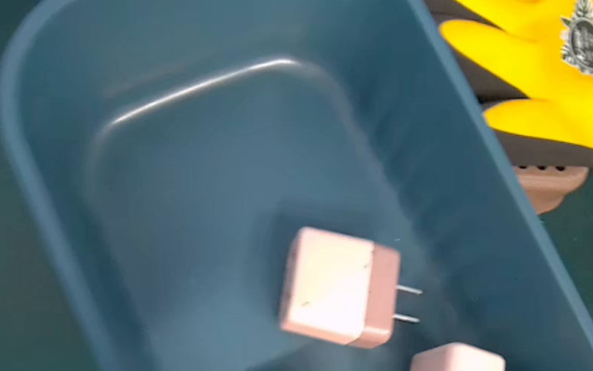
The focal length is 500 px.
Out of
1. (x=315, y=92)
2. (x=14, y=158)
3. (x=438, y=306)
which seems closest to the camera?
(x=14, y=158)

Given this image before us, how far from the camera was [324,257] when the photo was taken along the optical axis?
0.21 meters

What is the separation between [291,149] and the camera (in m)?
0.25

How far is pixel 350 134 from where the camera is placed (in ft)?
0.84

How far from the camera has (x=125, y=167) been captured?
9.01 inches

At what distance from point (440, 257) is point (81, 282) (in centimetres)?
16.1

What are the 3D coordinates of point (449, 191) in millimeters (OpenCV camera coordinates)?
(67, 4, 225)

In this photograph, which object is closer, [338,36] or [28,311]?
[28,311]

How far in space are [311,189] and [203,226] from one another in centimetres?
5.4

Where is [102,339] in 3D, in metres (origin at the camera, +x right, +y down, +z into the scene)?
(-0.061, 0.045, 0.151)

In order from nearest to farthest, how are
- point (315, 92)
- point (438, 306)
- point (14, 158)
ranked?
1. point (14, 158)
2. point (438, 306)
3. point (315, 92)

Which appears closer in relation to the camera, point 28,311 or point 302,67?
point 28,311

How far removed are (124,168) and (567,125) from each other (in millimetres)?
204

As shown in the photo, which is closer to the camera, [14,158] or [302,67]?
[14,158]

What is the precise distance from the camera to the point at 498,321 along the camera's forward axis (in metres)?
0.22

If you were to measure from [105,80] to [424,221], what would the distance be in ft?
0.50

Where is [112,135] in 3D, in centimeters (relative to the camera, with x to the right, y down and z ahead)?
(-8.2, -1.9, 23.1)

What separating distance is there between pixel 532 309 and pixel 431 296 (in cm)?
4.7

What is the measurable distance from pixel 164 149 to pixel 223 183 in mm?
30

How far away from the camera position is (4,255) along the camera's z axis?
0.21 meters

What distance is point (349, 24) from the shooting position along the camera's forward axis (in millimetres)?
241

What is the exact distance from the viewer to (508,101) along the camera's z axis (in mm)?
237

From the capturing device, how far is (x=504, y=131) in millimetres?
231
